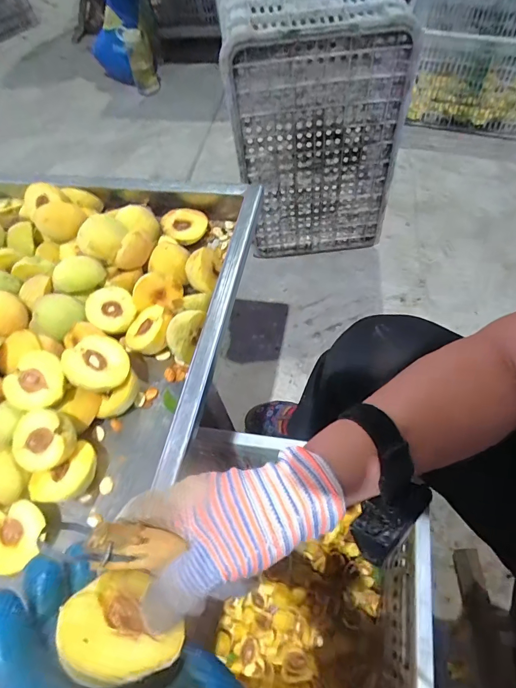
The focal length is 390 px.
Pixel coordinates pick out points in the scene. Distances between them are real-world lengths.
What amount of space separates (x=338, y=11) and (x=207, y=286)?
0.649 metres

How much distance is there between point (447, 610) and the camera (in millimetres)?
628

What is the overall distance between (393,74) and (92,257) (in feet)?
2.104

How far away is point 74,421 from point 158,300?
16.6 centimetres

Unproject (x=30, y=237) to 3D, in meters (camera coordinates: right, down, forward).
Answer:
(-0.308, -0.144, 0.553)

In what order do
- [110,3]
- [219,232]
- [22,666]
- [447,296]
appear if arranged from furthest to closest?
[110,3]
[447,296]
[219,232]
[22,666]

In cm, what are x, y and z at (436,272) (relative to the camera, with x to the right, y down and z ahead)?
(46.9, -18.6, 100.4)

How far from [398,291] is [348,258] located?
17.1cm

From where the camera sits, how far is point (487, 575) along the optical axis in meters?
0.647

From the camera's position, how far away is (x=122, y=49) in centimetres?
175.4

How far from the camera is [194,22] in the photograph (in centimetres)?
211.4

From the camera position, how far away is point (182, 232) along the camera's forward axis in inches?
21.85

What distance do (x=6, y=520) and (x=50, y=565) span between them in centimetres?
14.7

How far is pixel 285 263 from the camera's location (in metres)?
1.073

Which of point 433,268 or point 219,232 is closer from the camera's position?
point 219,232

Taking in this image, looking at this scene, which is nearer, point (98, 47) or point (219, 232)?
point (219, 232)

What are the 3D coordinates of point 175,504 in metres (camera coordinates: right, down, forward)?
(-0.049, 0.097, 0.238)

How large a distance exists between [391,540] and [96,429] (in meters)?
0.309

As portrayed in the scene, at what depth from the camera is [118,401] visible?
414mm

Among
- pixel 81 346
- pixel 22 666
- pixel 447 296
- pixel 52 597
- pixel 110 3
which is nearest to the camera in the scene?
pixel 22 666

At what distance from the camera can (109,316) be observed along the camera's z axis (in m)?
0.475

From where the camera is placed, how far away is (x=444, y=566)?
661 millimetres

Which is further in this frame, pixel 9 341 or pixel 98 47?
pixel 98 47
